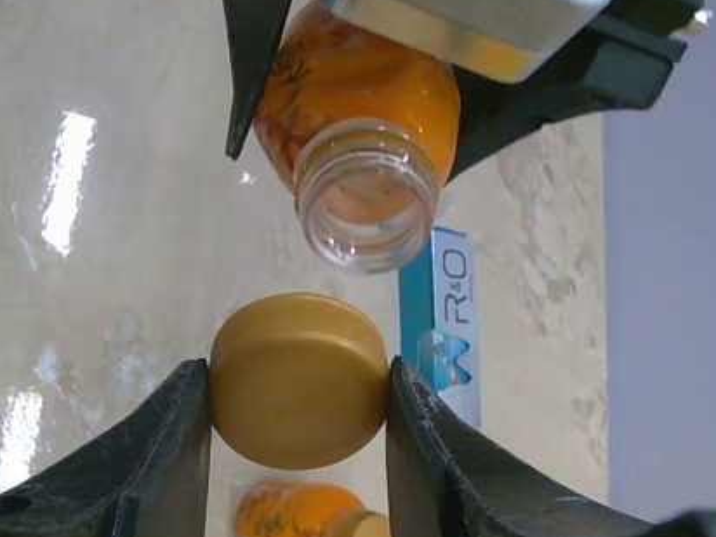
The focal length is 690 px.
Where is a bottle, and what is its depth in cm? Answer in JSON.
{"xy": [355, 124], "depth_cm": 19.0}
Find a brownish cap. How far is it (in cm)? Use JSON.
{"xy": [355, 536], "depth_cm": 38.2}
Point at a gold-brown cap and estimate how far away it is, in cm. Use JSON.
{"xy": [298, 358], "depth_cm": 13.5}
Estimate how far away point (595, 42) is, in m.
0.160
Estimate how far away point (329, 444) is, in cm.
14.7
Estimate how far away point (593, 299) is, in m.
0.725
